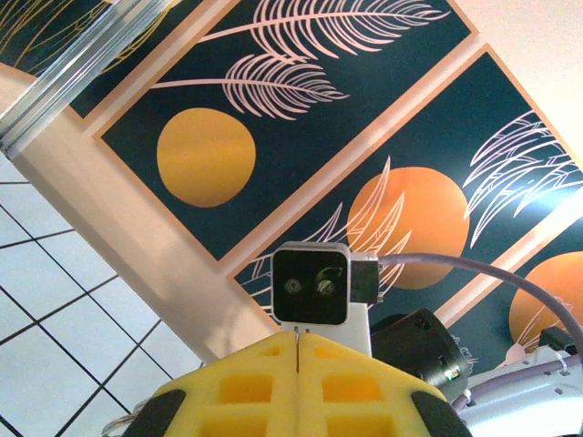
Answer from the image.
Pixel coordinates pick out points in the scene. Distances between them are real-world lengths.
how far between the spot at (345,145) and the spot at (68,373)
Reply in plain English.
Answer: Approximately 52.3 cm.
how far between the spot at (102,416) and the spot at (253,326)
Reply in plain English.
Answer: Approximately 34.1 cm.
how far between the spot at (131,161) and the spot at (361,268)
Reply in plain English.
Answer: Approximately 57.2 cm.
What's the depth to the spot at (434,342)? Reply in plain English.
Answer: I'd say 25.1 cm.
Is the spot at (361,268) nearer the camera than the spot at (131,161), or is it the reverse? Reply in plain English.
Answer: The spot at (361,268) is closest.
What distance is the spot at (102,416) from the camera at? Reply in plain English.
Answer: About 37.2 cm from the camera.
